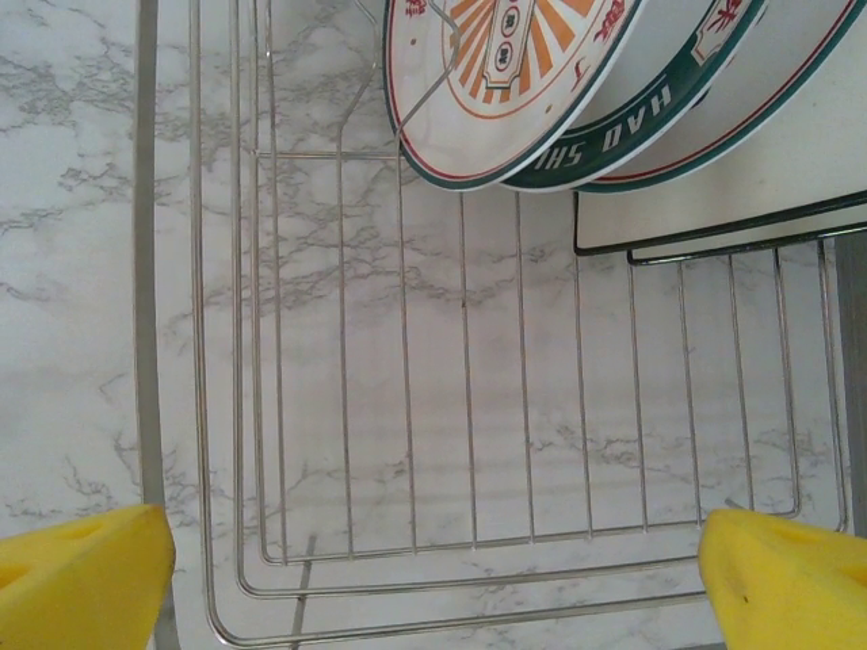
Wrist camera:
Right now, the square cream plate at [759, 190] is 19.1 cm from the gripper tips.
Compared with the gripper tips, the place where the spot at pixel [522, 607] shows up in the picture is lower.
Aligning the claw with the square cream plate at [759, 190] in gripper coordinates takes 12.5 cm to the right and 3.5 cm up.
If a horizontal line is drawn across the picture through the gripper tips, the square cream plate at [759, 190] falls above it.
